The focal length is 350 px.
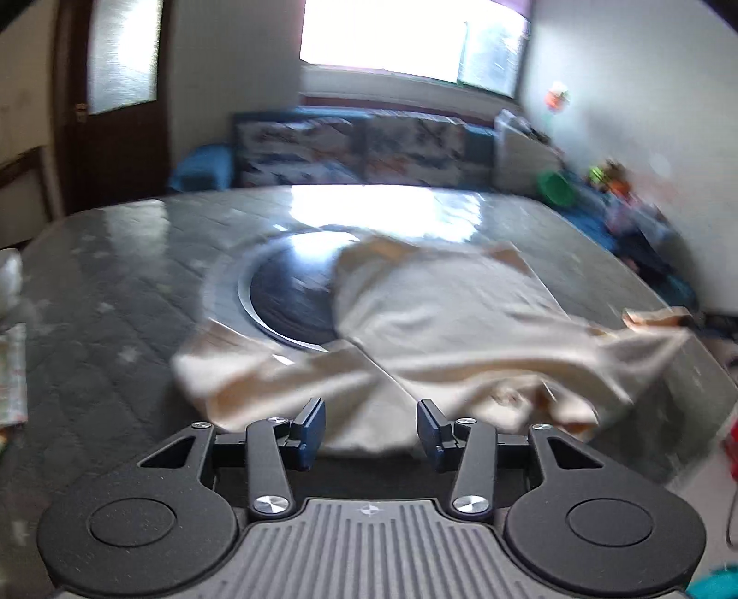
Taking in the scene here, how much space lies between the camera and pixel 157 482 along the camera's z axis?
0.200 feet

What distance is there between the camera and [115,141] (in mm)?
1447

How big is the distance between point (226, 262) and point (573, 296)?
0.476 m

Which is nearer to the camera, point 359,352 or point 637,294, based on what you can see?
point 359,352

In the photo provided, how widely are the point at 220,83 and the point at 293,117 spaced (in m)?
0.486

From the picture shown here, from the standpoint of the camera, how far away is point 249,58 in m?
1.364

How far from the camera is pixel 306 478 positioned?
0.672 ft

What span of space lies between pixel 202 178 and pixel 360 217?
87.4cm

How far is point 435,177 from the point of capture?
6.051 feet

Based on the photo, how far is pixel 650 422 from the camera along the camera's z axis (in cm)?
26.2

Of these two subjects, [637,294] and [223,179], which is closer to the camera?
[637,294]

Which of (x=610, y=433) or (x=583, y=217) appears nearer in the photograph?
(x=610, y=433)

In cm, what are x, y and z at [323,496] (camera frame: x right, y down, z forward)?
(-3.0, 10.9, 19.6)

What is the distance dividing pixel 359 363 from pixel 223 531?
0.699ft

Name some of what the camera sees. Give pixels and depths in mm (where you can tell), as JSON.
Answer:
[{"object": "round dark inset", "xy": [290, 299], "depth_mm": 354}, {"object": "cream garment", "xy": [442, 322], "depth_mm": 346}, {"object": "patterned cloth", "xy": [12, 369]}, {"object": "grey quilted table", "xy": [115, 299], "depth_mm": 315}]

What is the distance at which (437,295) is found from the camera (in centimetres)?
38.4

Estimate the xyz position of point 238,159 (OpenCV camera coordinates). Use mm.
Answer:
(-667, -821, 1484)

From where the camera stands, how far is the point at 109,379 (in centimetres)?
23.4
